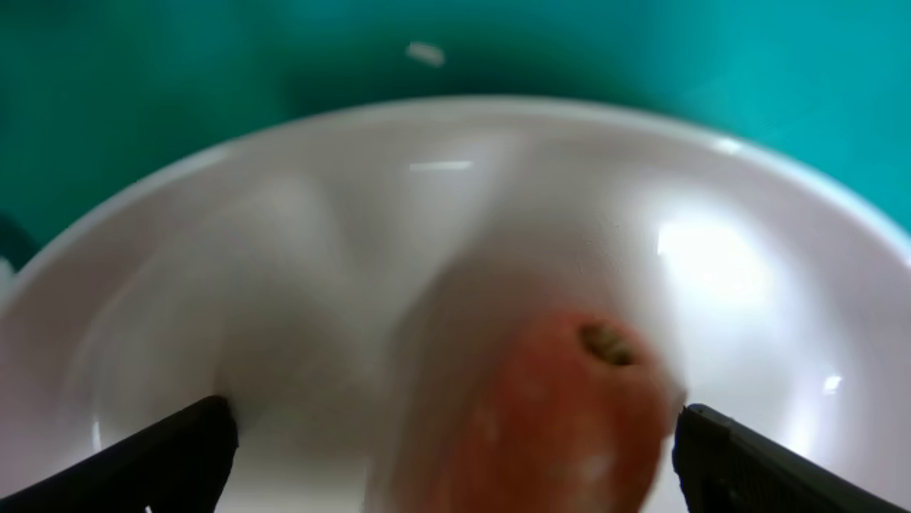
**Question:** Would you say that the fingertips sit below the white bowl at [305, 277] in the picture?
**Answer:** Yes

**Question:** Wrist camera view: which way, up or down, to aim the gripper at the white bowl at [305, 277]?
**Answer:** Up

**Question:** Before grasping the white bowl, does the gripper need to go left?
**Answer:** Yes

